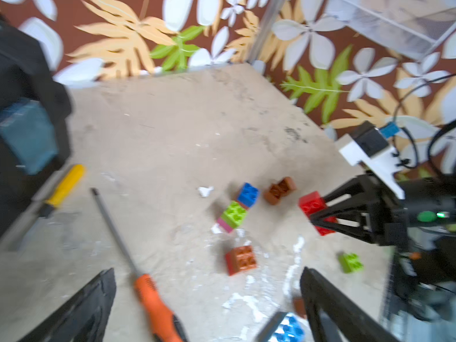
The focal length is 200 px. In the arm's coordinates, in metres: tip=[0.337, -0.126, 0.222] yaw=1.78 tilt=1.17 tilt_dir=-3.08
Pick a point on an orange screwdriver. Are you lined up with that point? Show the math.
Orange screwdriver: at (167, 329)
Spot straight below the gripper: (159, 314)
Gap right in the image ~ 0.010 m
Gap up in the image ~ -0.013 m
Image right, in the arm's axes = (cos(yaw), sin(yaw)) = (cos(1.78), sin(1.78)) = (-0.208, 0.978)
Image up, in the arm's axes = (-sin(yaw), cos(yaw)) = (-0.978, -0.208)
Move = gap right * image right + gap up * image up = 0.010 * (-0.208, 0.978) + (-0.013) * (-0.978, -0.208) = (0.011, 0.012) m
Target = tip + move = (0.337, -0.126) + (0.011, 0.012) = (0.348, -0.114) m
Distance to move = sqrt(0.011**2 + 0.012**2) = 0.016 m
Lined up (within 0.02 m)? 0.016 < 0.02, so yes
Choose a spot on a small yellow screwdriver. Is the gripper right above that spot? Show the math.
Small yellow screwdriver: at (64, 188)
Spot straight below the gripper: (159, 314)
Gap right in the image ~ -0.156 m
Gap up in the image ~ 0.137 m
Image right, in the arm's axes = (cos(yaw), sin(yaw)) = (cos(1.78), sin(1.78)) = (-0.208, 0.978)
Image up, in the arm's axes = (-sin(yaw), cos(yaw)) = (-0.978, -0.208)
Move = gap right * image right + gap up * image up = -0.156 * (-0.208, 0.978) + 0.137 * (-0.978, -0.208) = (-0.102, -0.181) m
Target = tip + move = (0.337, -0.126) + (-0.102, -0.181) = (0.235, -0.307) m
Distance to move = sqrt((-0.102)**2 + (-0.181)**2) = 0.208 m
Lined up (within 0.02 m)? 0.208 >= 0.02, so no
